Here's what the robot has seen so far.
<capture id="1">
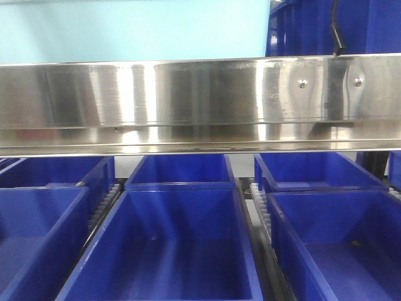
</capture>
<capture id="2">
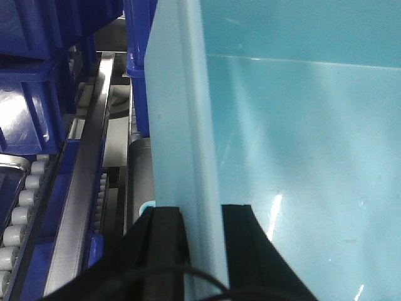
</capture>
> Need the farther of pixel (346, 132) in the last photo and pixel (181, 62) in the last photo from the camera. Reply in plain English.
Of pixel (346, 132) in the last photo and pixel (181, 62) in the last photo, the one with the larger depth is pixel (346, 132) in the last photo.
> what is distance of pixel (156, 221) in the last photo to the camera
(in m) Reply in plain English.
In camera coordinates, pixel (156, 221) in the last photo has a depth of 0.102 m.
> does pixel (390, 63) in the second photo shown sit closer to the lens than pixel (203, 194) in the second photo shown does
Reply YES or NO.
NO
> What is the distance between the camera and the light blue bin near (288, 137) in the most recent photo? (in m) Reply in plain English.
The light blue bin near (288, 137) in the most recent photo lies at roughly 0.221 m from the camera.
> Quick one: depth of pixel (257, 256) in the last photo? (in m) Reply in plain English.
The picture puts pixel (257, 256) in the last photo at a depth of 0.081 m.
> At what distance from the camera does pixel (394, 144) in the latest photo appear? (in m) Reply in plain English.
Relative to the camera, pixel (394, 144) in the latest photo sits at a depth of 0.232 m.
